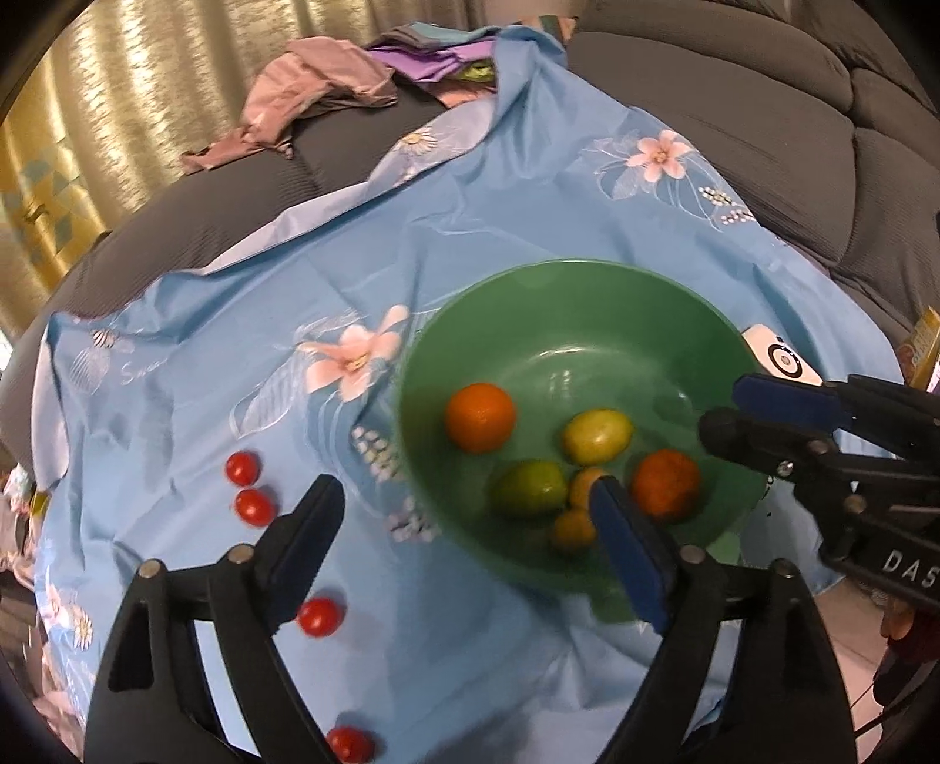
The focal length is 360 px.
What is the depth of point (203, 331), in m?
0.40
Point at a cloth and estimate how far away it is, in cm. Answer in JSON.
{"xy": [470, 198], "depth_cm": 46.0}
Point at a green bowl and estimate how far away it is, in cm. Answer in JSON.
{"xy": [564, 281], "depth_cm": 23.9}
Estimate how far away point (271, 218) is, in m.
0.44
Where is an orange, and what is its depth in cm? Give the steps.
Position in the image: (479, 417)
Edges: (444, 418), (516, 418)
Size in pixels = 516 − 444 = 72 px
Real size ≈ 4.4 cm
Depth = focal length × real size ÷ size in pixels = 360 × 4.4 ÷ 72 = 22.0 cm
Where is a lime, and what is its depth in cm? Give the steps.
Position in the image: (526, 486)
Edges: (489, 489), (568, 489)
Size in pixels = 568 − 489 = 79 px
Real size ≈ 4.5 cm
Depth = focal length × real size ÷ size in pixels = 360 × 4.5 ÷ 79 = 20.5 cm
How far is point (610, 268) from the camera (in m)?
0.23
